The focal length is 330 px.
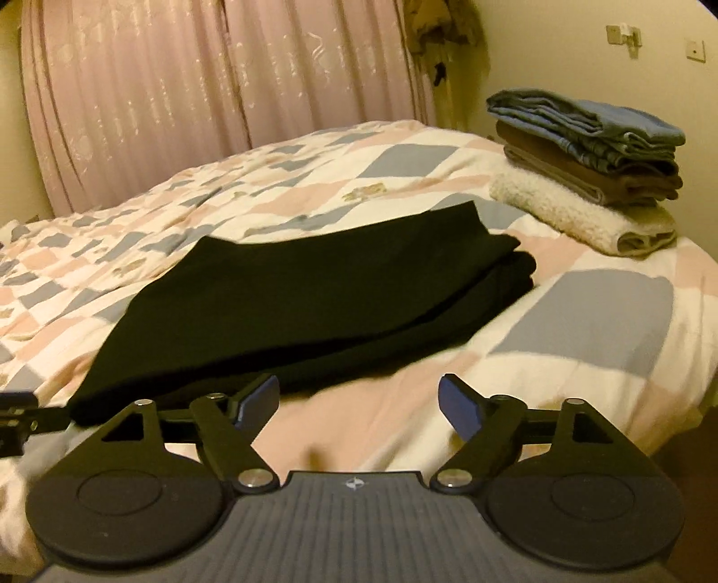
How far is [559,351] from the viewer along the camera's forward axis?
0.647 ft

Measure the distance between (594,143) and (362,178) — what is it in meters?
0.44

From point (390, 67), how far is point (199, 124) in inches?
47.12

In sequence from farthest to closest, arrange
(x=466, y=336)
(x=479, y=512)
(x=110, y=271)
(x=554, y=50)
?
(x=554, y=50) → (x=110, y=271) → (x=466, y=336) → (x=479, y=512)

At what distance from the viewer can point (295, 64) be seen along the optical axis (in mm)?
1548

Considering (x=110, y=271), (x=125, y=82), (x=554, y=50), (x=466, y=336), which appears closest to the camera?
(x=466, y=336)

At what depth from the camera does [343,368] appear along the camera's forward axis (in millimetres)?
231

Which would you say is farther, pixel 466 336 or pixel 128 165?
pixel 128 165

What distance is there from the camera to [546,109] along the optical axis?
0.32 meters

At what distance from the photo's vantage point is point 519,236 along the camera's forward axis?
14.81 inches

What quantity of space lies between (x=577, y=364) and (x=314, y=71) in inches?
79.74

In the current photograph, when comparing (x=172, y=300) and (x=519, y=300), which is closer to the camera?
(x=519, y=300)

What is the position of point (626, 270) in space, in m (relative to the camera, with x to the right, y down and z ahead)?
(0.275, -0.036, 0.261)

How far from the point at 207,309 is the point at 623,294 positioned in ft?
1.27

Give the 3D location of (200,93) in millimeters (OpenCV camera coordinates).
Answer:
(-893, -1215, 1492)

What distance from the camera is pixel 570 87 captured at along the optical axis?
108.8 cm

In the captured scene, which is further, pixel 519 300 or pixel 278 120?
pixel 278 120

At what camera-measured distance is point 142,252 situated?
563 millimetres

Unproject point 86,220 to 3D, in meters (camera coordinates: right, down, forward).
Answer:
(-1.150, -0.359, 1.053)

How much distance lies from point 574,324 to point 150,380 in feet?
1.06

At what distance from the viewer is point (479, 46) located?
1500mm

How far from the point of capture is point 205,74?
143.6 cm

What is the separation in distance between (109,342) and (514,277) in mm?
416
